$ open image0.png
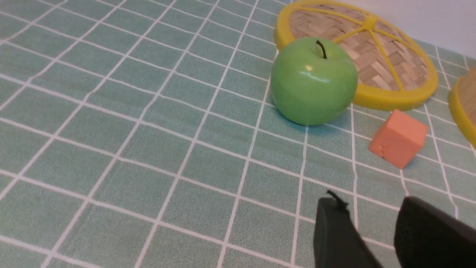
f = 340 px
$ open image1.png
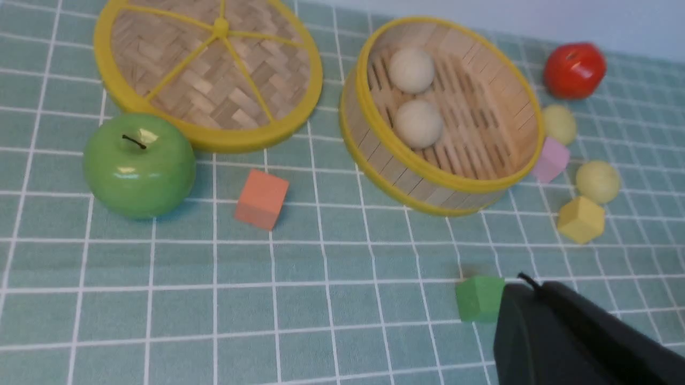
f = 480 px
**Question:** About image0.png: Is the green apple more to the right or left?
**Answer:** right

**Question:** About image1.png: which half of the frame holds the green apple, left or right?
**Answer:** left

